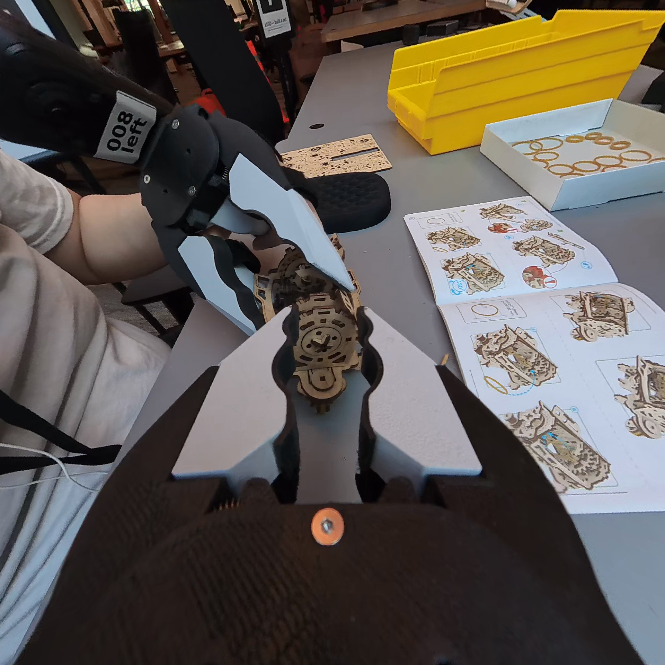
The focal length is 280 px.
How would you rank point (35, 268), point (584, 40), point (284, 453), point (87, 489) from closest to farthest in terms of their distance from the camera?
point (284, 453), point (87, 489), point (35, 268), point (584, 40)

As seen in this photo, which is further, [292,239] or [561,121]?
[561,121]

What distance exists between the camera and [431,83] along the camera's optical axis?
50.7cm

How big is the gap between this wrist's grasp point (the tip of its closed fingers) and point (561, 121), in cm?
48.6

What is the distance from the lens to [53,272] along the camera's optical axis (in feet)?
0.84

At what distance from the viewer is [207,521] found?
0.167 ft

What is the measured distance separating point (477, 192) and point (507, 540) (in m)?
0.39

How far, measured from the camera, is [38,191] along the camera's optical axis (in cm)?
29.1

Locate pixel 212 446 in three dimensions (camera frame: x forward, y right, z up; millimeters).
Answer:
(68, -29, -28)

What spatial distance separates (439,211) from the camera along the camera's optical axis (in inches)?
13.03

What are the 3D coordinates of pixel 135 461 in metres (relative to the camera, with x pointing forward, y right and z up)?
(0.065, -0.046, -0.030)

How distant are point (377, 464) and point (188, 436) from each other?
0.05 meters

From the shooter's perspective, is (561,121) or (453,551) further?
(561,121)

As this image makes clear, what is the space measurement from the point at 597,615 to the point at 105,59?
607.5 cm

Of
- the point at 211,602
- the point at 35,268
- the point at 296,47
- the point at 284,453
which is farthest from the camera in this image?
the point at 296,47

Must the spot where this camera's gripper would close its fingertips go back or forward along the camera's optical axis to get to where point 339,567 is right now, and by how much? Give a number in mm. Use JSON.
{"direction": "back", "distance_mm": 108}

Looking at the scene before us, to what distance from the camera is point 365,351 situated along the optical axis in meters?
0.11

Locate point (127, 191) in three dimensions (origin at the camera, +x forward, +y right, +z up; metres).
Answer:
(2.577, -1.892, 1.304)

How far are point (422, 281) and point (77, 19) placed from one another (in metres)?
7.16

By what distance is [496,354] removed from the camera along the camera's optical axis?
0.646ft

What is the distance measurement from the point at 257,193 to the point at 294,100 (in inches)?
78.42

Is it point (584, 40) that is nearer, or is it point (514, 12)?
point (584, 40)

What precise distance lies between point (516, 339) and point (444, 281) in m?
0.07

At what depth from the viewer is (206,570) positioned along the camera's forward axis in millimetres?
45

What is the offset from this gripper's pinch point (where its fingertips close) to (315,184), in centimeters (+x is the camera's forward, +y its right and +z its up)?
(23.4, -2.2, 19.3)

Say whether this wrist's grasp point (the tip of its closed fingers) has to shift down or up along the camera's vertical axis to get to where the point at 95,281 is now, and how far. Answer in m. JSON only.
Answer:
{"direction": "up", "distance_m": 0.053}

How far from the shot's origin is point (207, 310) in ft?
0.94
